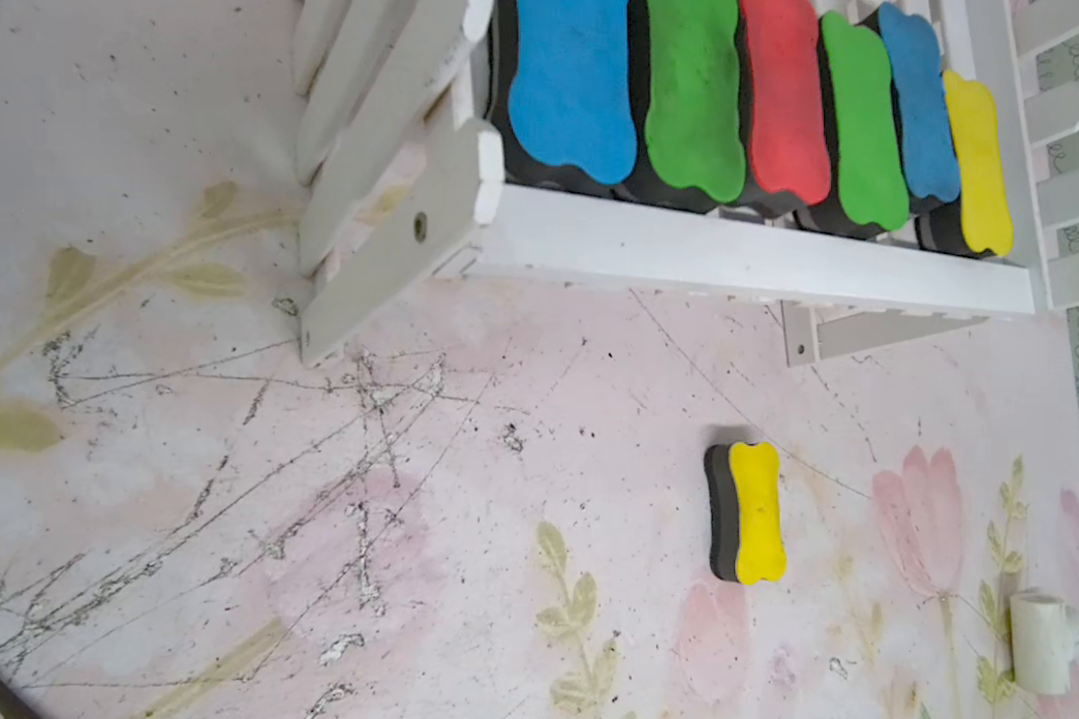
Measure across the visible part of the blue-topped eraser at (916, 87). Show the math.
Physical span ~ 7.1 cm
Edges: (900, 10), (942, 202)
Apparent span = sqrt((942 - 900)**2 + (202 - 10)**2) = 197 px
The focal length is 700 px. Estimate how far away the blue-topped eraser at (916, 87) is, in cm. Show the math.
Distance = focal length * physical span / apparent span = 700 * 7.1 / 197 = 25.2 cm
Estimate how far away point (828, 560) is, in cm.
43.1
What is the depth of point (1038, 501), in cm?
57.3
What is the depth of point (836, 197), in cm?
23.2
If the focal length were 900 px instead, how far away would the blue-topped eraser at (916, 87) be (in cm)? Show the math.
Distance = focal length * physical span / apparent span = 900 * 7.1 / 197 = 32.4 cm
